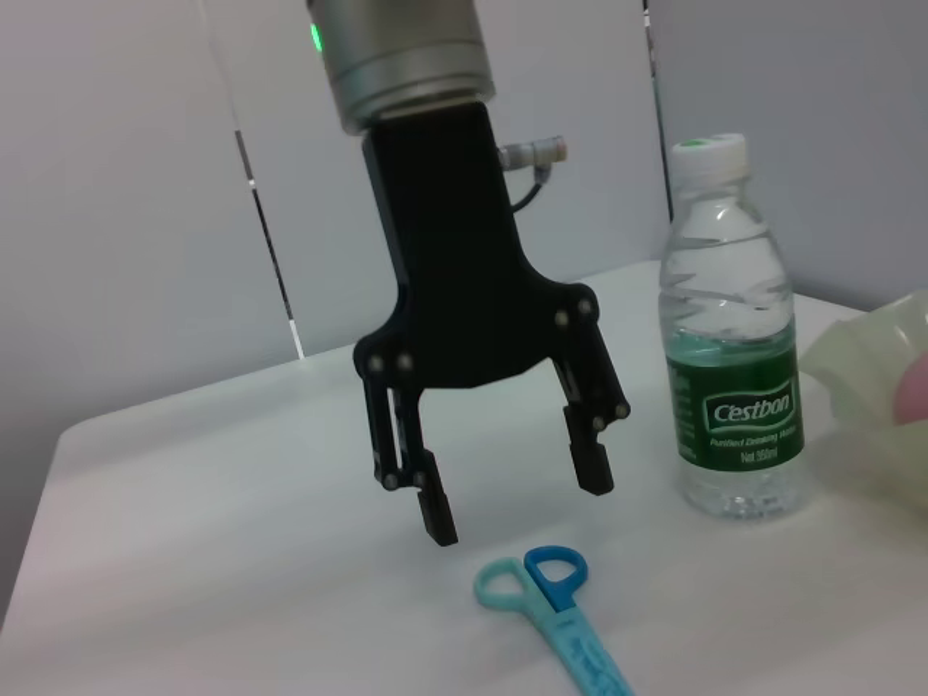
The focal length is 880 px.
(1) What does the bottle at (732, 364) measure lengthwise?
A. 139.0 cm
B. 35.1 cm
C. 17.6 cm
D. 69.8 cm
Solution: C. 17.6 cm
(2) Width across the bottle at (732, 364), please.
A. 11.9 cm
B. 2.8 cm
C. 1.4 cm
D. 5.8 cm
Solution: D. 5.8 cm
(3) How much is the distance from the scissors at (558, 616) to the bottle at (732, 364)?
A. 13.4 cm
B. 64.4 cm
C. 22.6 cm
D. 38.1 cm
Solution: A. 13.4 cm
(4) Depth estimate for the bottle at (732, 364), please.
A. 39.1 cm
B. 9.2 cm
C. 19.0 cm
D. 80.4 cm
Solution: A. 39.1 cm
